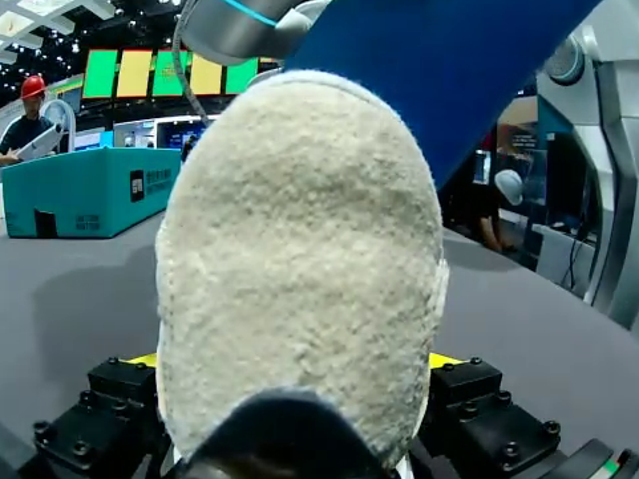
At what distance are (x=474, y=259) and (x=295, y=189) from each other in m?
0.379

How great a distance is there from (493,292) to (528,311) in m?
0.047

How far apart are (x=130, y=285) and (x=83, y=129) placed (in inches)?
232.86

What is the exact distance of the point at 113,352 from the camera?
0.128 meters

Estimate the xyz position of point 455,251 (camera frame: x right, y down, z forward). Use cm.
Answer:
(20.4, 1.7, 38.9)

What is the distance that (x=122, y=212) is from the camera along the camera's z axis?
14.71 inches

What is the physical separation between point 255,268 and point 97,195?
1.379 ft

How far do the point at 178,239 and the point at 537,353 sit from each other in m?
0.228

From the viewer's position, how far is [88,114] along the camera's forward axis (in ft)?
11.833

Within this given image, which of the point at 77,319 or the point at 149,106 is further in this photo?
the point at 149,106

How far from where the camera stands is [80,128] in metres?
3.584

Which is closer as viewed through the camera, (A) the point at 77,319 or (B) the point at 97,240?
(A) the point at 77,319

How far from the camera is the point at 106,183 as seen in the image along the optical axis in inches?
12.65

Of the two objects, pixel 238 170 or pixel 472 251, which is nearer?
pixel 238 170

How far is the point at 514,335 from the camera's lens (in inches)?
6.86

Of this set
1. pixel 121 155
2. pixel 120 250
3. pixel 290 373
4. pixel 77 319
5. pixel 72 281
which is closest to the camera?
pixel 290 373

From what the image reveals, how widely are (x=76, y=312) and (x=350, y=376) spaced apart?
22.9cm

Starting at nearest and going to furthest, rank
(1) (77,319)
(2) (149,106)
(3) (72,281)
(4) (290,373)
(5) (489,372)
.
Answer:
(4) (290,373), (5) (489,372), (1) (77,319), (3) (72,281), (2) (149,106)

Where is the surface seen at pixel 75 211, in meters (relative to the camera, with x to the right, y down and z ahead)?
(-0.380, -0.047, 0.314)

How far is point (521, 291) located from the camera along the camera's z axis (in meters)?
0.252

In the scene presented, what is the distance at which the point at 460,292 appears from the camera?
0.250 metres

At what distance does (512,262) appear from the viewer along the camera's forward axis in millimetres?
353

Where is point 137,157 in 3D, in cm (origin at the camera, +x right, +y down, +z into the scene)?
(-32.1, -15.0, 40.9)
